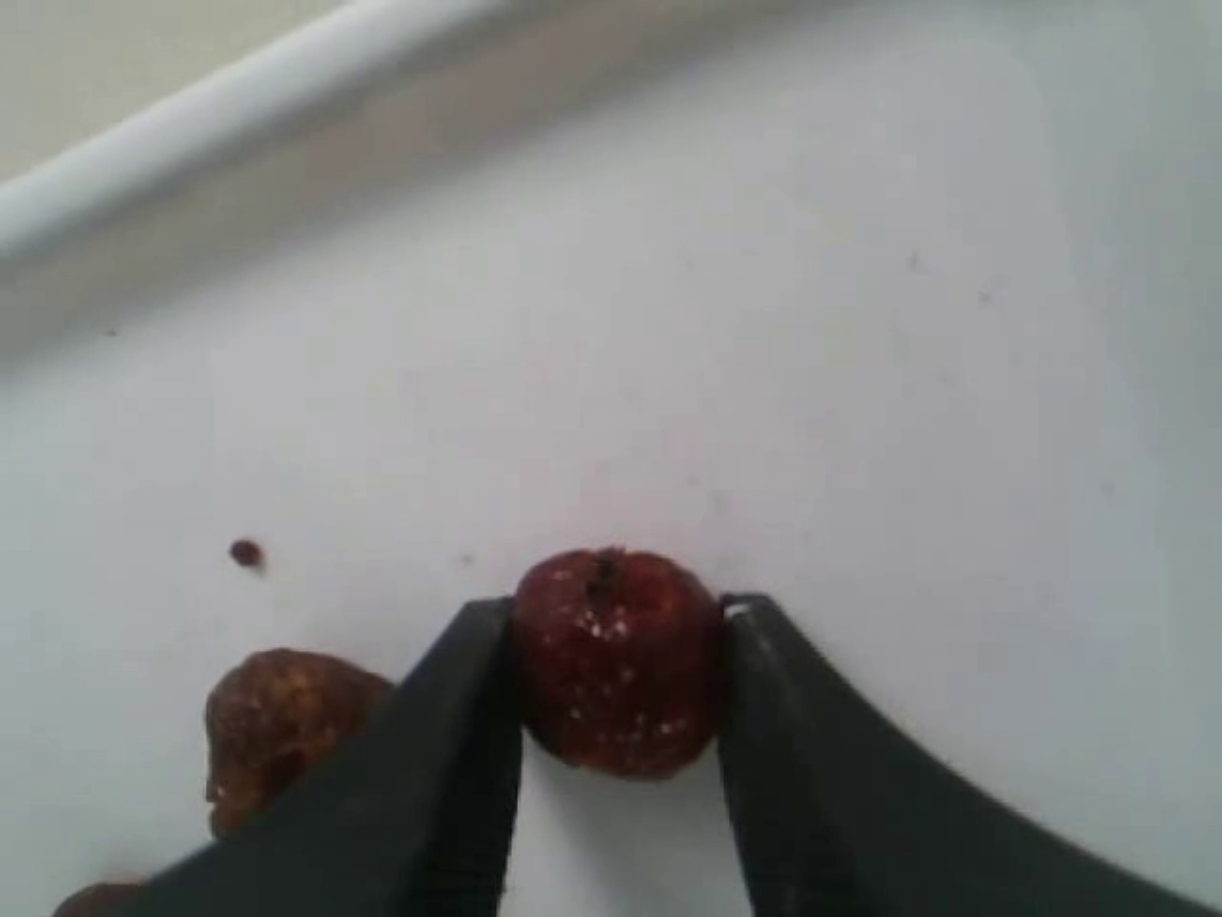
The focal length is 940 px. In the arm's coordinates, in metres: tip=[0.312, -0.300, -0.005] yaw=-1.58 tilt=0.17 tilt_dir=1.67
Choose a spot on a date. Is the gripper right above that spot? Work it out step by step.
Date: pixel (611, 673)
Spot straight below the gripper: (620, 666)
Error right in the picture ≈ 0.001 m
Error up in the picture ≈ 0.009 m
Picture right, in the arm's axes = (cos(yaw), sin(yaw)) = (cos(-1.58), sin(-1.58)) = (-0.009, -1.000)
Picture up, in the arm's axes = (-sin(yaw), cos(yaw)) = (1.000, -0.009)
Move = error right × picture right + error up × picture up = 0.001 × (-0.009, -1.000) + 0.009 × (1.000, -0.009) = (0.009, -0.001) m
New position = tip + move = (0.312, -0.300) + (0.009, -0.001) = (0.321, -0.301) m
Length of the move = √(0.009² + (-0.001)²) = 0.009 m
Lined up (within 0.02 m)? 0.009 < 0.02, so yes
